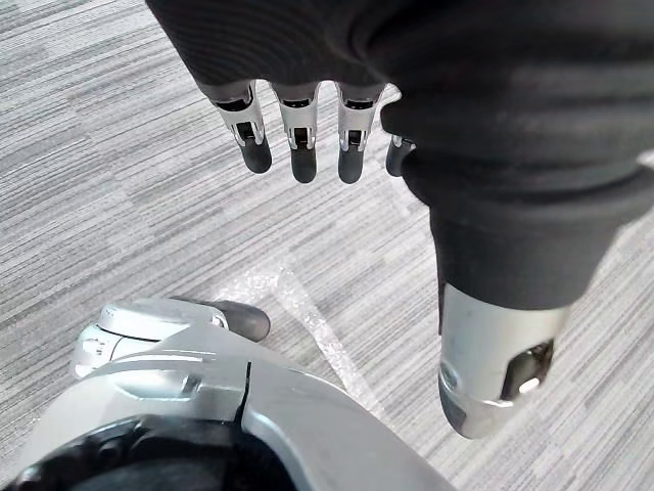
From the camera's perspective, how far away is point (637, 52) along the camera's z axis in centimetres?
4.1

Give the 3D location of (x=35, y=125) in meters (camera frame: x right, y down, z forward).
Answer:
(-0.466, -0.202, 0.476)

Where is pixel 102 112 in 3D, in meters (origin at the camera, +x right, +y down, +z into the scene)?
(-0.375, -0.231, 0.499)

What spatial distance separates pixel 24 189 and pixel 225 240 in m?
0.300

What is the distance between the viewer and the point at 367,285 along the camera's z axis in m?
0.579

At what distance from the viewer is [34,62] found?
0.483 m

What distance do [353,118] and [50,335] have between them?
0.556 metres

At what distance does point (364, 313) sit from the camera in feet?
1.877

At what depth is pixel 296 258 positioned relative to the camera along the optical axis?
1.805ft

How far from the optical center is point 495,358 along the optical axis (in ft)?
0.238

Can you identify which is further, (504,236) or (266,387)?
(266,387)

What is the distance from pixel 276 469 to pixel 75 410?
8.0 cm

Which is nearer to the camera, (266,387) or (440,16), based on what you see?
(440,16)

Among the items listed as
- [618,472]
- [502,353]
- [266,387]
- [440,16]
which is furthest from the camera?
[618,472]

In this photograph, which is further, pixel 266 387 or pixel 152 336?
pixel 152 336

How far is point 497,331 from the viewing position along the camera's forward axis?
69 mm

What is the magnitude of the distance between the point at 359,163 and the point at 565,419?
0.795 m

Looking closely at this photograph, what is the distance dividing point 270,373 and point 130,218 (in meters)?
0.479

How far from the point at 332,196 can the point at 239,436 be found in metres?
0.502

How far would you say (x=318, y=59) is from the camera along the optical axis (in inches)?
2.98

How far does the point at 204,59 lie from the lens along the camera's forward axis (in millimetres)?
83

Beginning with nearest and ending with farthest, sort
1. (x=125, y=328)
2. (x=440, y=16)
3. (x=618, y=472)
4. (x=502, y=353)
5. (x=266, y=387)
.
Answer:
(x=440, y=16), (x=502, y=353), (x=266, y=387), (x=125, y=328), (x=618, y=472)

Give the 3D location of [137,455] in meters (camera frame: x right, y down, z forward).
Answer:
(-0.062, 0.063, 0.097)
